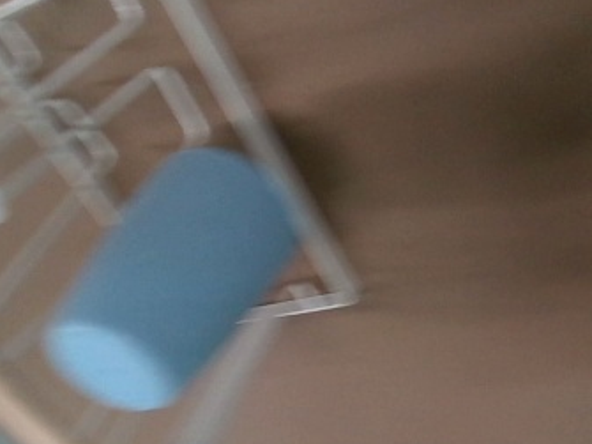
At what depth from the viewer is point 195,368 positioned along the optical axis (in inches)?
11.42

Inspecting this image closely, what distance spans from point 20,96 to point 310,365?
255mm

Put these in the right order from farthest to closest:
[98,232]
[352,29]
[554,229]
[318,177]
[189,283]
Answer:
[98,232] → [318,177] → [554,229] → [352,29] → [189,283]

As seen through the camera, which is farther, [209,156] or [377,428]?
[377,428]

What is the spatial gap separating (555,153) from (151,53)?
0.216 metres

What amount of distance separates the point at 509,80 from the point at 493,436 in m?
0.284

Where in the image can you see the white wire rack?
(209,53)

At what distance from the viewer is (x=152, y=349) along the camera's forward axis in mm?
272

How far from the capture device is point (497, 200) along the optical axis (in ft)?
1.179

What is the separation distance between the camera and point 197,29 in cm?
36.1

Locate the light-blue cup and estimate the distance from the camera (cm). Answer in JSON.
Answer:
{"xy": [174, 275], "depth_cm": 29.2}

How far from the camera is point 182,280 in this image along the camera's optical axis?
29.2 cm

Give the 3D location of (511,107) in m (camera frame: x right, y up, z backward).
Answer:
(0.104, 0.056, -0.325)

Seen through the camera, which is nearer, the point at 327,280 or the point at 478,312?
the point at 478,312

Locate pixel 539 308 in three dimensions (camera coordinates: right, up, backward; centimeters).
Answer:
(14.6, -5.2, -39.5)

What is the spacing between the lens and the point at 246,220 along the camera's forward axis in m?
0.329

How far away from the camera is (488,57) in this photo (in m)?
0.314

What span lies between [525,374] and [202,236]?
0.810 ft

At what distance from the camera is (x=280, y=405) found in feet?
1.798
